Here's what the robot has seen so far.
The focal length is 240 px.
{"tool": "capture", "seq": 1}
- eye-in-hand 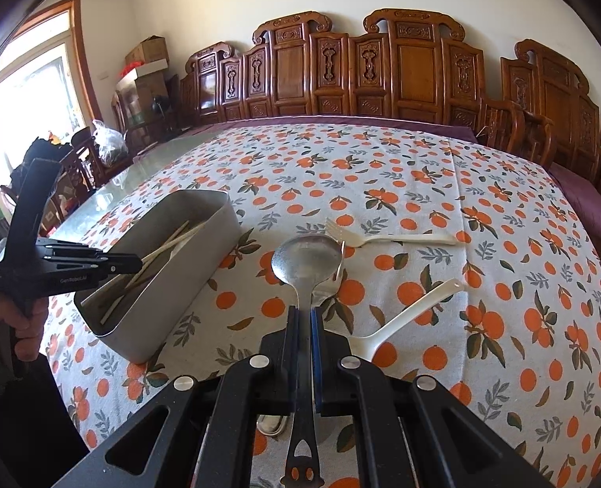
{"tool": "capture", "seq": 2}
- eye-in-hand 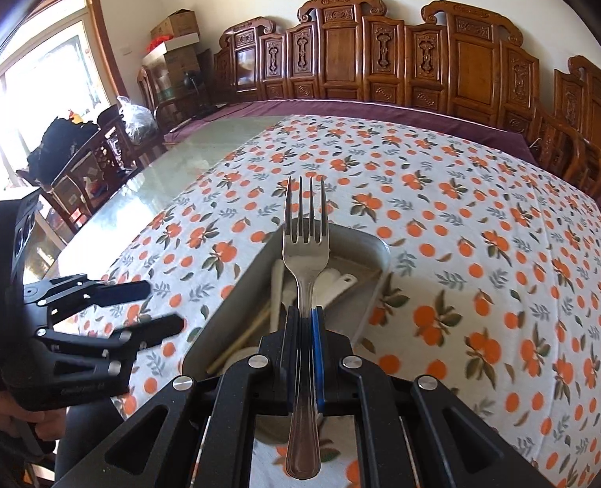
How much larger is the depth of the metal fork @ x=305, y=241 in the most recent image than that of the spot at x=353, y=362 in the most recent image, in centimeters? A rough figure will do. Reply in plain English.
Depth-wise, the metal fork @ x=305, y=241 in the most recent image exceeds the spot at x=353, y=362 in the most recent image by 8 centimetres.
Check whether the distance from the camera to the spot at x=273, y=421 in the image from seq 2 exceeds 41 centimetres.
no
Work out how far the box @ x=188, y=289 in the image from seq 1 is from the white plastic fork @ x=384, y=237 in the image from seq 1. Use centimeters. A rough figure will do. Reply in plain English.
The real-world distance between the box @ x=188, y=289 in the image from seq 1 and the white plastic fork @ x=384, y=237 in the image from seq 1 is approximately 21 centimetres.
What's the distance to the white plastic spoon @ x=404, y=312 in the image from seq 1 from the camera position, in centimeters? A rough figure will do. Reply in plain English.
From the lens, the white plastic spoon @ x=404, y=312 in the image from seq 1 is about 17 centimetres away.
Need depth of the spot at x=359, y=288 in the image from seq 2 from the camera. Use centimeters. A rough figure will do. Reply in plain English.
The distance between the lens and the spot at x=359, y=288 in the image from seq 2 is 25 centimetres.
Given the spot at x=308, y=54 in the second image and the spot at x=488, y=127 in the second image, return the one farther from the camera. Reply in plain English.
Checking the spot at x=308, y=54 in the second image against the spot at x=488, y=127 in the second image, the farther from the camera turns out to be the spot at x=308, y=54 in the second image.
